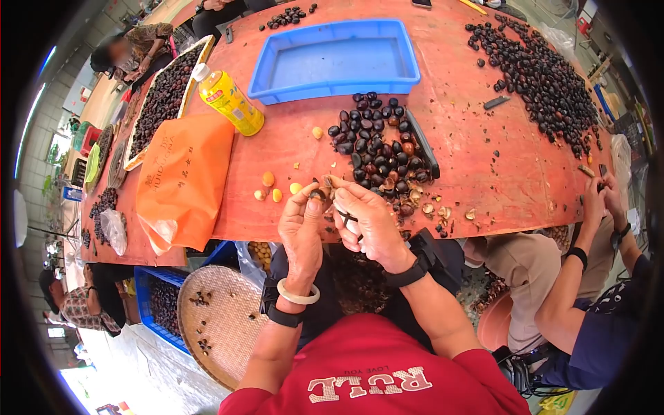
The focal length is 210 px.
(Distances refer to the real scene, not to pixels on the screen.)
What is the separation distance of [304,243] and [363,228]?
0.081m

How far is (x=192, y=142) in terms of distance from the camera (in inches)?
14.90

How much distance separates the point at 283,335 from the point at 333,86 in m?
0.471

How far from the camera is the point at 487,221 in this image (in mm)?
334

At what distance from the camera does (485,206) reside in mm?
340

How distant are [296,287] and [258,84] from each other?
43.6 cm

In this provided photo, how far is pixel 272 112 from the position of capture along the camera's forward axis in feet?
1.456

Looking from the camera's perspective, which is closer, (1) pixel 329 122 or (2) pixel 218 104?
(2) pixel 218 104

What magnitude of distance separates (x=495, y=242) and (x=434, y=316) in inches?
11.70

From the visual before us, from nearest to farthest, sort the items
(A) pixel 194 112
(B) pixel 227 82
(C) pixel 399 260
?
1. (C) pixel 399 260
2. (B) pixel 227 82
3. (A) pixel 194 112

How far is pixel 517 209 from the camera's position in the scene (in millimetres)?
324

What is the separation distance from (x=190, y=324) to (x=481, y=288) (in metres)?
1.200

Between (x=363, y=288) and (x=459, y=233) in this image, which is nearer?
(x=459, y=233)

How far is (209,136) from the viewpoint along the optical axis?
38.8 cm

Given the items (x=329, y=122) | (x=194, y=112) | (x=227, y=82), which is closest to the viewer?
(x=227, y=82)

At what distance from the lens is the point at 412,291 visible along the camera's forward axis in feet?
0.914

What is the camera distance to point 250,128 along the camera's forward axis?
1.355 feet

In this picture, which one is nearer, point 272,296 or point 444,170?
point 272,296

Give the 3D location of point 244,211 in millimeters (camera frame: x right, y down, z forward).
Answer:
(-190, 15, 408)

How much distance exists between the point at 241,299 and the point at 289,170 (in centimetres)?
53.1

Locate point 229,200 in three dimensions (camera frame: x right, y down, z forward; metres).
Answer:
(-0.234, -0.007, 0.419)

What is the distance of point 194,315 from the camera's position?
0.637 meters

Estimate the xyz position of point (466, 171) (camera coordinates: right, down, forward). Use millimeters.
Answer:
(249, -63, 357)
